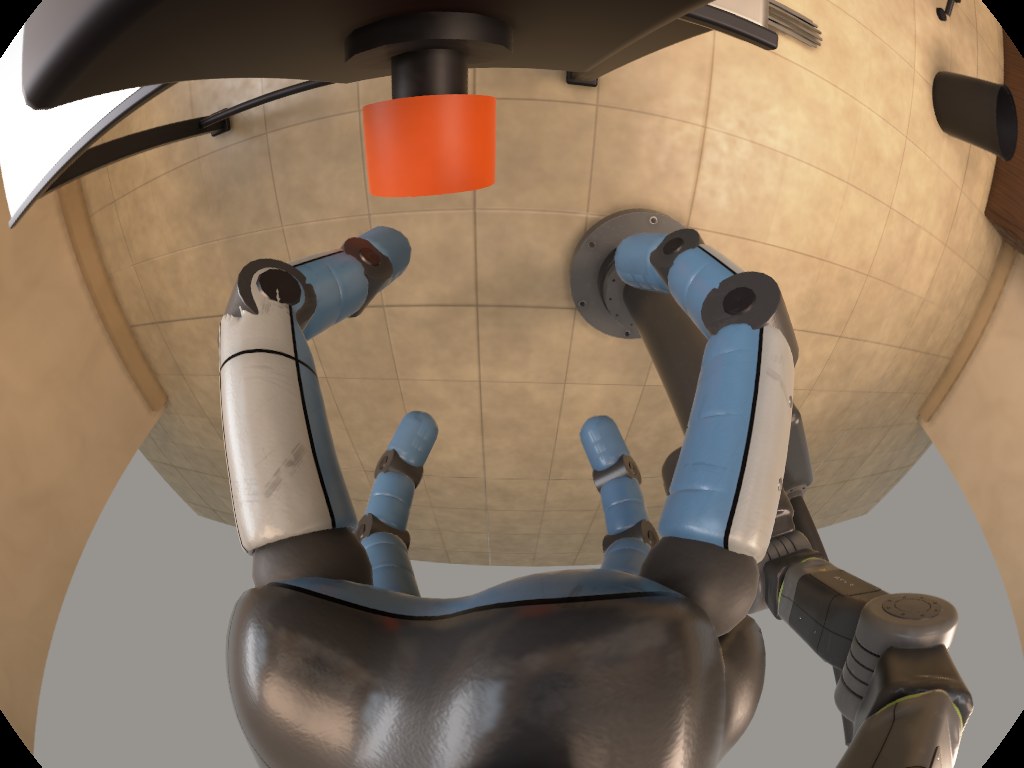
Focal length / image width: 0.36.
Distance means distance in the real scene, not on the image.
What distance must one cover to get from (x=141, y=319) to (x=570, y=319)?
7.331 feet

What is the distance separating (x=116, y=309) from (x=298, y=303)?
243.4cm

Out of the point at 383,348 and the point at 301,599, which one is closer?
the point at 301,599

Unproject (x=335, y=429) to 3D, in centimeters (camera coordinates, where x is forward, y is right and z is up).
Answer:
(172.3, -90.8, -23.4)

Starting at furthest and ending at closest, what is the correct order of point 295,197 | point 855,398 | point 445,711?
point 855,398 > point 295,197 > point 445,711

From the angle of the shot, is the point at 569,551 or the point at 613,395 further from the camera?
the point at 569,551

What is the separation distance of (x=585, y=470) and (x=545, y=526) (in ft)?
2.22

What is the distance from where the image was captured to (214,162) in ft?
2.74

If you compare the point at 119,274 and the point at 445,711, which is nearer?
the point at 445,711

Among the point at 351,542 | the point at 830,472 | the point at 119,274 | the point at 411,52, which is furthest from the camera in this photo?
the point at 830,472

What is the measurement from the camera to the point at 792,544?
1.301 ft

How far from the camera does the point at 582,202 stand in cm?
102.2

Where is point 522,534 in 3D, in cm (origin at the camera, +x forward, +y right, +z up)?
(241.5, 7.4, -105.4)

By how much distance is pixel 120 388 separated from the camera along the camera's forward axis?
49.08 inches

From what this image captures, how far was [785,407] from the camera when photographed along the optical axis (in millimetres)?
48

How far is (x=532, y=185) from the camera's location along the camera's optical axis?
0.99 meters

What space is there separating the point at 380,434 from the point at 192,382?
121.3 cm

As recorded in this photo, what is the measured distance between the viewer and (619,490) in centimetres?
13.9

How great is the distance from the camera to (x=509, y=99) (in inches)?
32.14

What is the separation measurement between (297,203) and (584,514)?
2254 mm

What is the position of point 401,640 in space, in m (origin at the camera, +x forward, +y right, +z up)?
(0.032, -0.012, -0.028)

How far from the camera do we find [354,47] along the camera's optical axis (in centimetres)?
9.0

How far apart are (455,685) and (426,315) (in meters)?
1.34
